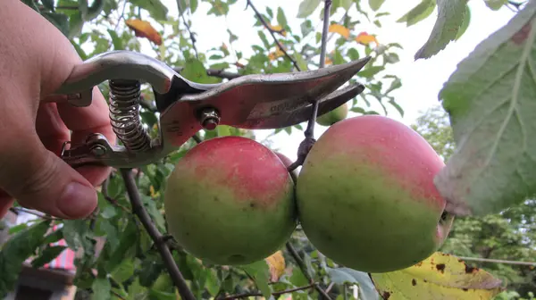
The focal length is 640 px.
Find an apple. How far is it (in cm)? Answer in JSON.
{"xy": [372, 195], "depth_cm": 26.6}
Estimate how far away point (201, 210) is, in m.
0.279
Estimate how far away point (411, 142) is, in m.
0.282
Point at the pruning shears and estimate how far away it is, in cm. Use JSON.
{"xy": [192, 104], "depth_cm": 29.0}
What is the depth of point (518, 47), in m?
0.223
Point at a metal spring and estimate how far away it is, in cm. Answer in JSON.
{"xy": [128, 114], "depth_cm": 29.9}
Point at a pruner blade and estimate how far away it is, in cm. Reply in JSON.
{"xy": [260, 101], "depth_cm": 30.3}
